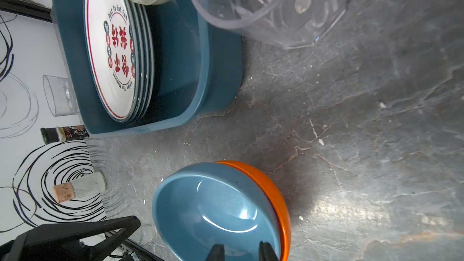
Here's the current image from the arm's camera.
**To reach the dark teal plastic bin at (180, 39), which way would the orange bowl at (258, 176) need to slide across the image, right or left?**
left

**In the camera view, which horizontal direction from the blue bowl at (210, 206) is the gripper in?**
right

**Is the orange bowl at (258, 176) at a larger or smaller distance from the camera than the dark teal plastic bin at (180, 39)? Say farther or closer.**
closer

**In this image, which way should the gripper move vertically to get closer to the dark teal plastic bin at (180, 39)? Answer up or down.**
up

